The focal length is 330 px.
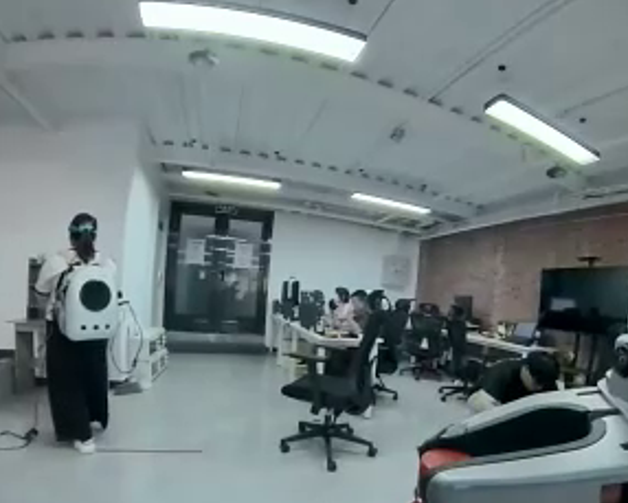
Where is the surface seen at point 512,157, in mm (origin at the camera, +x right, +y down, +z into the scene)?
(2254, -1199, 3548)

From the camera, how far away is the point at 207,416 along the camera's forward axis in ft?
8.59

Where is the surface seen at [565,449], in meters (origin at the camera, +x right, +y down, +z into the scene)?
(0.113, 0.082, 0.105)

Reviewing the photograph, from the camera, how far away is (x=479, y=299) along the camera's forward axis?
15.574ft

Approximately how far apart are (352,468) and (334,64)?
3.05 meters

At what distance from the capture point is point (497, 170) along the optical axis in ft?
12.93

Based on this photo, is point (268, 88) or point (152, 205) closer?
point (268, 88)

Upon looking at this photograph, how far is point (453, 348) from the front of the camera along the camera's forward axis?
11.888 feet

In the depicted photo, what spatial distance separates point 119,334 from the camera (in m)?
3.33

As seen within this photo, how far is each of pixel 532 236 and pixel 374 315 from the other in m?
3.47

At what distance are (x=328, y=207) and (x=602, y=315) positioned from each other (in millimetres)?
4024

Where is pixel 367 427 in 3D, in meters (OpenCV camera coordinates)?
(0.467, 1.537, 2.600)

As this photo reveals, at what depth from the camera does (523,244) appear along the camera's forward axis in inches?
169.40

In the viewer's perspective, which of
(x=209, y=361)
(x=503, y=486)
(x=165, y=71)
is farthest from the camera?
(x=209, y=361)

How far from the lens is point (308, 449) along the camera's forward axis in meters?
2.14

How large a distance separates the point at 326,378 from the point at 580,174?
13.111ft

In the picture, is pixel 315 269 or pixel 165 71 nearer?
pixel 165 71

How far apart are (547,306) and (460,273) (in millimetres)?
1888

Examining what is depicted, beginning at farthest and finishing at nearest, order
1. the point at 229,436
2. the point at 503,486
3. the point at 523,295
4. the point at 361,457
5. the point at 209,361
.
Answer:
the point at 209,361
the point at 523,295
the point at 229,436
the point at 361,457
the point at 503,486

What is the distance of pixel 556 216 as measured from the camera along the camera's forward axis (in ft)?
12.90

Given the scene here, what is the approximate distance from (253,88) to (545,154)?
3126 mm

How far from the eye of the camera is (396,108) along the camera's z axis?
3134mm
